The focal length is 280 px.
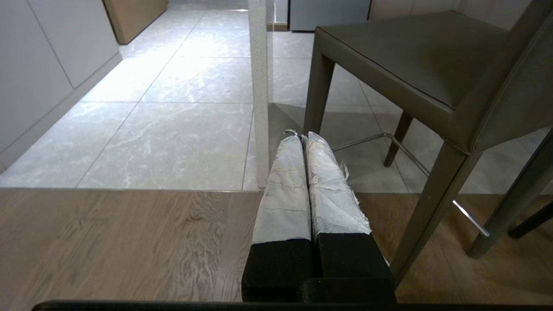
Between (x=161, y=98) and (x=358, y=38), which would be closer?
(x=358, y=38)

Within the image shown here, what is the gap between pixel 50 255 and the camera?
82.8 cm

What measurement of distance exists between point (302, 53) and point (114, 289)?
5.699 feet

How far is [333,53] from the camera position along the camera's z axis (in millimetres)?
588

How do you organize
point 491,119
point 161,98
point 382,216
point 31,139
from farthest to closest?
1. point 161,98
2. point 31,139
3. point 382,216
4. point 491,119

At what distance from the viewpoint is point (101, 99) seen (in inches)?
58.15

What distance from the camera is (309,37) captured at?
219.0 cm

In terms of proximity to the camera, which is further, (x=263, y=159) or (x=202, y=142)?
(x=202, y=142)

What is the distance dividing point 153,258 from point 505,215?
95.9 centimetres

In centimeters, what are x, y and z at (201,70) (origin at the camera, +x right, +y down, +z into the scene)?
(-47.1, -56.4, 176.3)

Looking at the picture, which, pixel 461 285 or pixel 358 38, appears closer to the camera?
pixel 358 38

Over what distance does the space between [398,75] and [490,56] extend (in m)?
0.210

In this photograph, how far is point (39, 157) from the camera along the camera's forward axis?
1138 mm

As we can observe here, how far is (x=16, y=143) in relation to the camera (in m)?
1.135

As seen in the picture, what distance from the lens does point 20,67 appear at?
114.1 cm

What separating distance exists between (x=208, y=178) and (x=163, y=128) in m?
0.413

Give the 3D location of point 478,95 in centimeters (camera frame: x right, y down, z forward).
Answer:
(24.8, -8.0, 34.3)

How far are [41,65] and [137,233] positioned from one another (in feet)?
3.146

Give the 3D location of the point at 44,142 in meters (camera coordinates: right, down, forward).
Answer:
(-1.006, -0.077, 1.206)

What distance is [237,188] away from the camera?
1.028 metres

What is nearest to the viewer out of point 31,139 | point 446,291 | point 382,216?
point 446,291

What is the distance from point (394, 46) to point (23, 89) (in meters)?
1.418

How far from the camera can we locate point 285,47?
2042mm
